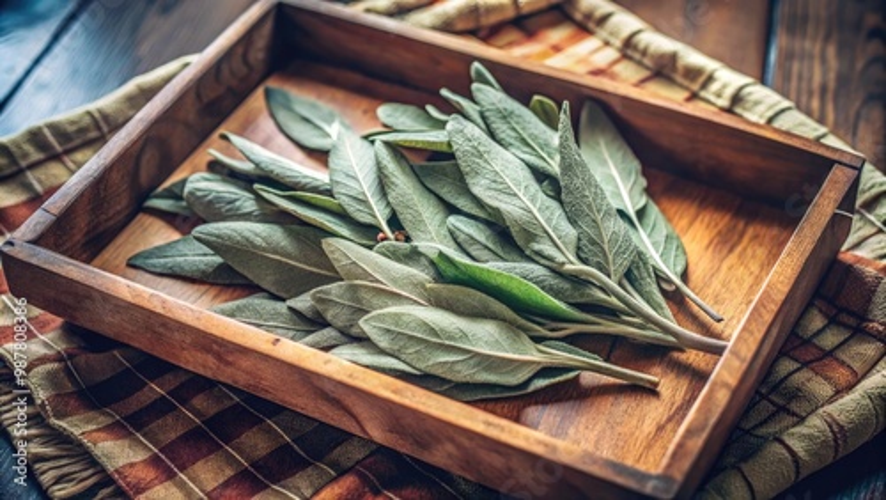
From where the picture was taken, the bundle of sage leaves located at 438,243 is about 543 mm away.
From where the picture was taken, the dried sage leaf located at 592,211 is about 541 mm away.
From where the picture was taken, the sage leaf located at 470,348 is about 512 mm away.
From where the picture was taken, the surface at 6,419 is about 542 mm away.
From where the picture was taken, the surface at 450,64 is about 626 mm away.
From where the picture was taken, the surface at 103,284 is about 526 mm away.
